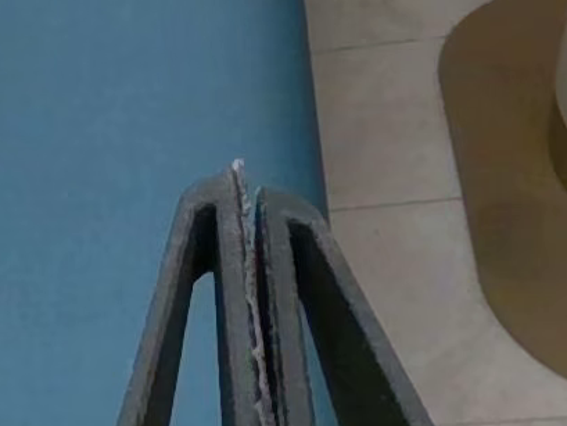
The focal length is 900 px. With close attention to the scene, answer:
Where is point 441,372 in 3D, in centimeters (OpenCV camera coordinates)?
(17.0, 17.6, 102.7)

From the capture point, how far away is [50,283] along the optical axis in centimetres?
70.7

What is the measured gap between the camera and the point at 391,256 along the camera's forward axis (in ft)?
3.709

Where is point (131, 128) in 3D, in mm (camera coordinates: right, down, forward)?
(-138, -76, 800)

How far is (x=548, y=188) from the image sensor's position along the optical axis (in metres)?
1.180

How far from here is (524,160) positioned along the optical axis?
3.968 ft

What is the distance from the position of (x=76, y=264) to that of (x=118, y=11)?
0.309 m

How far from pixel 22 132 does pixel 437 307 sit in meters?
0.526

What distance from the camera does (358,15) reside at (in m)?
1.418

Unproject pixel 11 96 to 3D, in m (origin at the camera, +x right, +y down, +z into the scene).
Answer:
(-0.262, -0.113, 0.847)

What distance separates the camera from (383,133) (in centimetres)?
126.4

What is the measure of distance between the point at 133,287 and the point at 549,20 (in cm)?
90.1

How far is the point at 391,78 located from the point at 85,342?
778mm

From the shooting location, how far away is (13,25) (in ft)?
2.999

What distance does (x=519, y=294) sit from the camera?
42.58 inches

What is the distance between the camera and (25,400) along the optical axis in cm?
64.7
